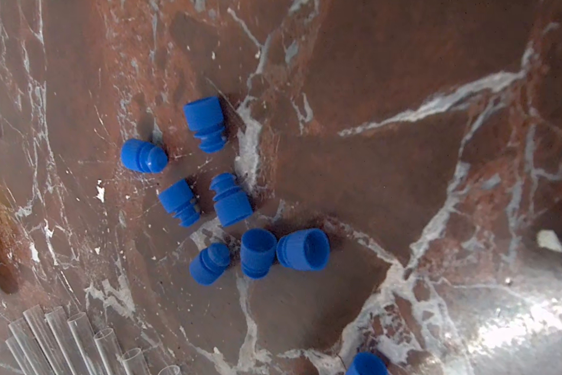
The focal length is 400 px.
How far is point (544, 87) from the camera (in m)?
0.106
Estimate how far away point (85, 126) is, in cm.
24.2
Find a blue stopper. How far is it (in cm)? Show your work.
Position in the image: (302, 248)
Edges: (276, 249), (329, 249)
Size in pixels = 329 - 276 = 53 px
Real size ≈ 2.1 cm
Distance = focal length * real size / size in pixels = 400 * 2.1 / 53 = 15.8 cm
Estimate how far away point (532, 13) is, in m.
0.103
